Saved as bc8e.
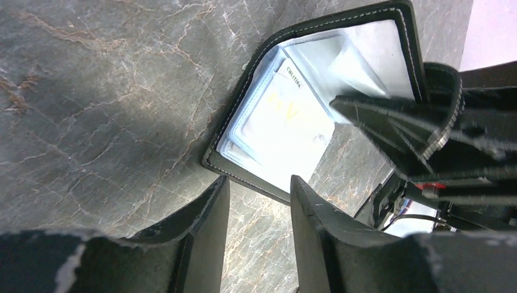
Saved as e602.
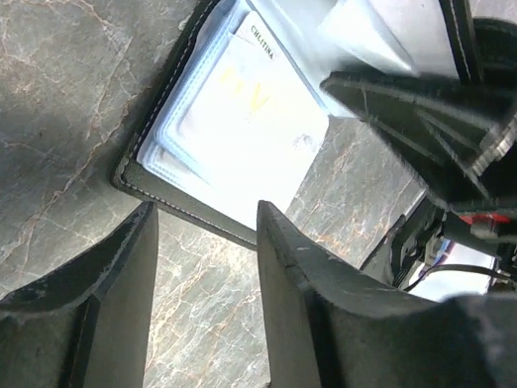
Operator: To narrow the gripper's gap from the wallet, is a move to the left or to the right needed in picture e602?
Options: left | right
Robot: right
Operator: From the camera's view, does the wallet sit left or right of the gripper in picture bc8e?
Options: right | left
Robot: right
